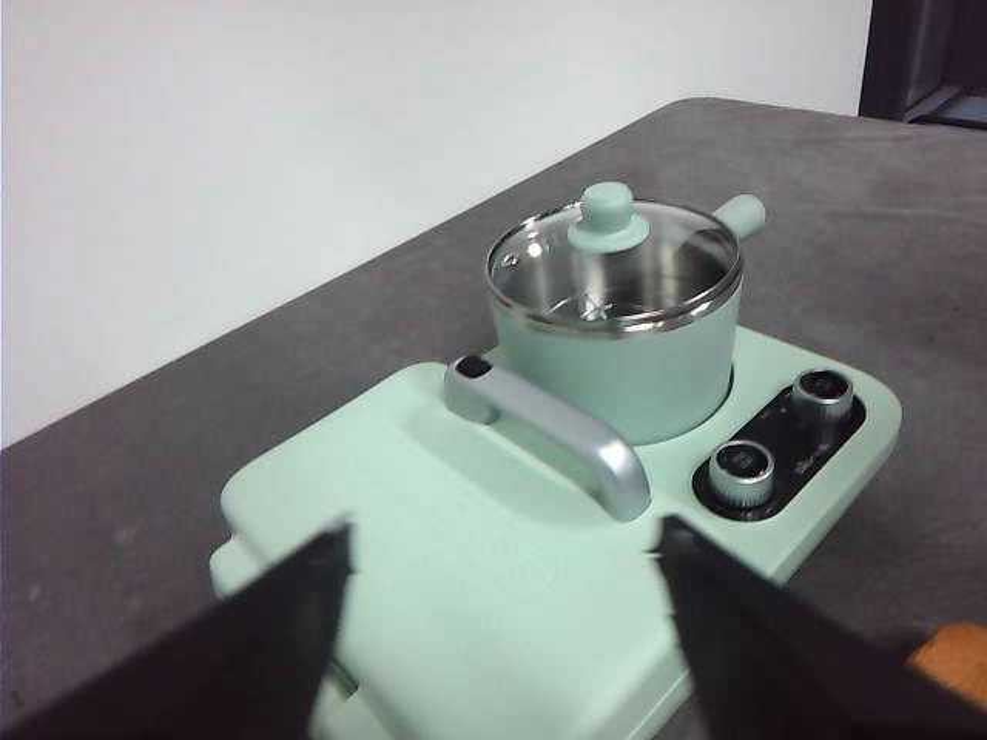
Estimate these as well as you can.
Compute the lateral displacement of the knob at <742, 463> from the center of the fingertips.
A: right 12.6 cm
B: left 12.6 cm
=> A: right 12.6 cm
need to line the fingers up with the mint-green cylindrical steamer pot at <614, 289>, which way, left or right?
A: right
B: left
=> A: right
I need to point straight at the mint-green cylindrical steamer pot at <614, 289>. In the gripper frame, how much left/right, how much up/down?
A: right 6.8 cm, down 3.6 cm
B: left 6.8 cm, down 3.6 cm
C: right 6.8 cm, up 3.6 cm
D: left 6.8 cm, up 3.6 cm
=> A: right 6.8 cm, down 3.6 cm
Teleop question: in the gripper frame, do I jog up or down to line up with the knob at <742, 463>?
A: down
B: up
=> A: down
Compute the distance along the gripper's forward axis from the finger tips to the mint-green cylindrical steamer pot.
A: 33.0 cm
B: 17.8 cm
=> A: 33.0 cm
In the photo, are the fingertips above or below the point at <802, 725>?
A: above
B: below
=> A: above
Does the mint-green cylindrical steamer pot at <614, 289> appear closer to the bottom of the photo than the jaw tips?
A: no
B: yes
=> A: no
